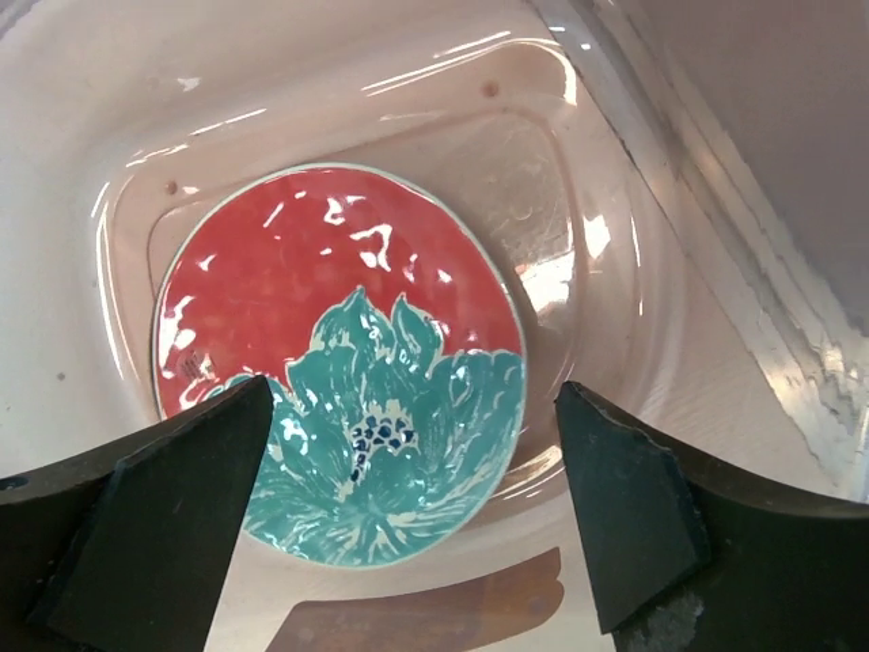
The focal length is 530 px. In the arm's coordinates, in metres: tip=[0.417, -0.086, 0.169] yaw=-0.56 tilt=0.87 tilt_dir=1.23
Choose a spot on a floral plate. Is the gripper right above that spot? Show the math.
Floral plate: at (340, 366)
Where the gripper would land: (482, 357)
Offset right in the picture: about -0.080 m
Offset up in the picture: about -0.008 m
Picture right, in the arm's axes = (cos(yaw), sin(yaw)) = (cos(-0.56), sin(-0.56)) = (0.847, -0.531)
Picture up, in the arm's axes = (-sin(yaw), cos(yaw)) = (0.531, 0.847)
Move = offset right * picture right + offset up * picture up = -0.080 * (0.847, -0.531) + (-0.008) * (0.531, 0.847) = (-0.072, 0.036) m
Goal = tip + move = (0.417, -0.086) + (-0.072, 0.036) = (0.345, -0.050) m
Distance to move = sqrt((-0.072)^2 + 0.036^2) = 0.080 m
Lined up (within 0.02 m)? 0.080 >= 0.02, so no
